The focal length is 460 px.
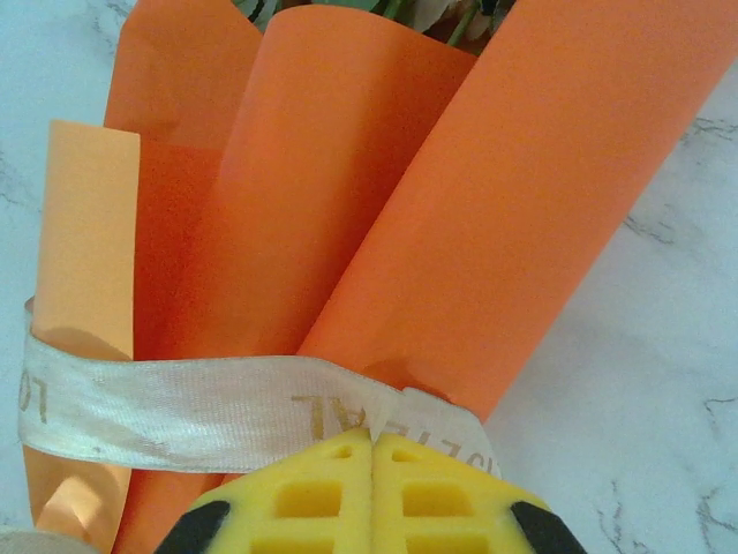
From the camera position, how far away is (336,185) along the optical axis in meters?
0.11

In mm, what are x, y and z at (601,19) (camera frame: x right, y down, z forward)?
(49, -55, 94)

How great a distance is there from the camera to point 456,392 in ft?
0.35

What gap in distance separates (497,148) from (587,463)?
0.10 metres

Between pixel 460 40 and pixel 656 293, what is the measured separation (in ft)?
0.34

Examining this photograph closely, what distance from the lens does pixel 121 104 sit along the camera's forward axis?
15.1cm

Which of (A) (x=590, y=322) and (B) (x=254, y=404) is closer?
(B) (x=254, y=404)

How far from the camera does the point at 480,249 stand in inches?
3.88

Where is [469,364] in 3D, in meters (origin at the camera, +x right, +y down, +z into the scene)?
(0.024, 0.020, 0.106)

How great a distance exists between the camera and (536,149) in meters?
0.10

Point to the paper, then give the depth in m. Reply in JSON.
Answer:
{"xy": [346, 208], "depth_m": 0.110}

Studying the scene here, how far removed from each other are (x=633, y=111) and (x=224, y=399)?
0.11m

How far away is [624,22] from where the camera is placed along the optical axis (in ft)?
0.32

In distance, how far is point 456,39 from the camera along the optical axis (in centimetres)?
14.8

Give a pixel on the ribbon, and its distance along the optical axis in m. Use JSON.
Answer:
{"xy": [196, 410], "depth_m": 0.090}

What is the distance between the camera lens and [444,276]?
9.7cm

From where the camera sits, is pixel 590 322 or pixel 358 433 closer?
pixel 358 433

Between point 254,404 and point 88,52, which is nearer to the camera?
point 254,404
